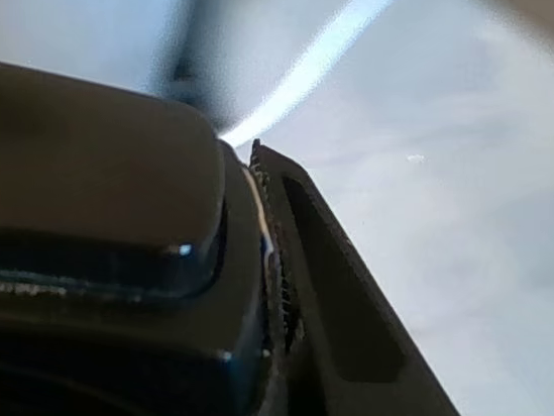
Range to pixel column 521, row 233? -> From where the picture was taken, pixel column 521, row 233 is about 38 cm away.
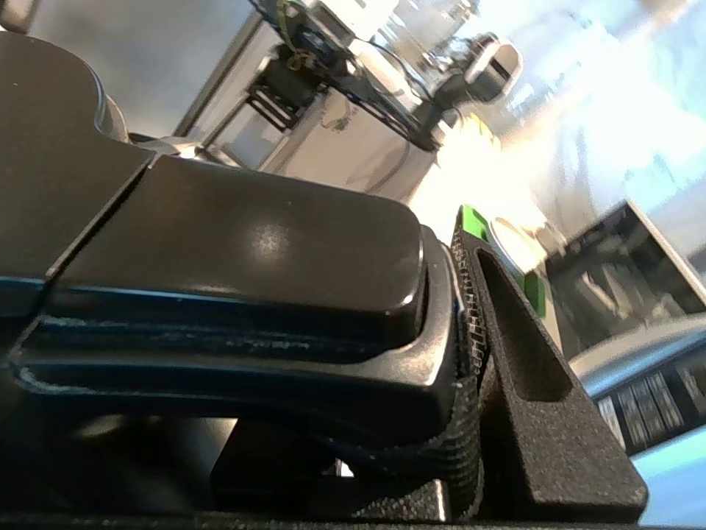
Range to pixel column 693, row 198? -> From where the picture was taken, pixel column 693, row 198 is about 111 cm away.
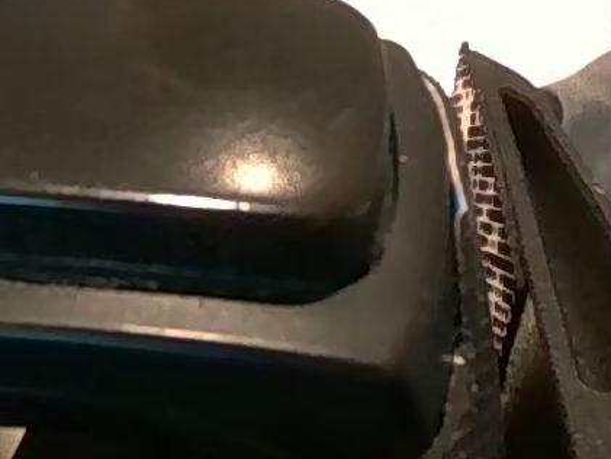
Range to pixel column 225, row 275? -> From where the picture was taken, pixel column 225, row 275 is about 6 cm away.
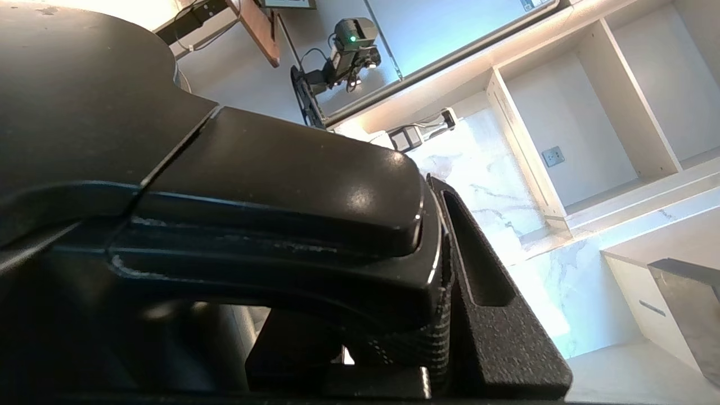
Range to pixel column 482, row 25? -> From where the picture was taken, pixel column 482, row 25 is about 131 cm away.
